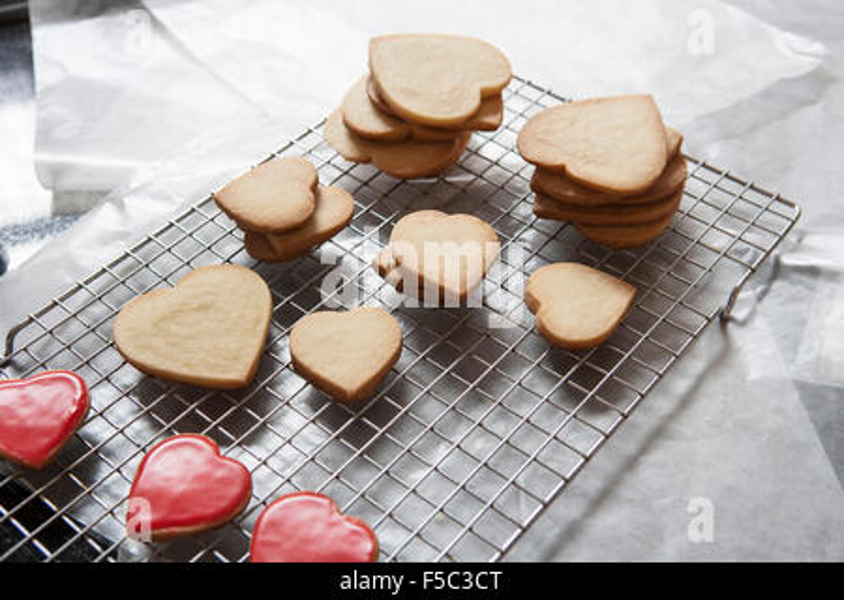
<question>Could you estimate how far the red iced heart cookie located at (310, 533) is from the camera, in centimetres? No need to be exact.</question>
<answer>~63 cm.</answer>
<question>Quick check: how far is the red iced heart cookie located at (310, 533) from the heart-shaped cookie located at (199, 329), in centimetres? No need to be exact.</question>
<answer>~13 cm.</answer>
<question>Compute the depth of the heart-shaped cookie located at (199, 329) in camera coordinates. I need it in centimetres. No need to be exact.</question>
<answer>~70 cm.</answer>
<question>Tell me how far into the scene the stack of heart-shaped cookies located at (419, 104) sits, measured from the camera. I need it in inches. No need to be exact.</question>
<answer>~30 in.</answer>
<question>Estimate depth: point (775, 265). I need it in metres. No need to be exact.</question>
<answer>~0.79 m.</answer>
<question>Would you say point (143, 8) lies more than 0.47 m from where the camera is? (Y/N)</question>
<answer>Y.</answer>
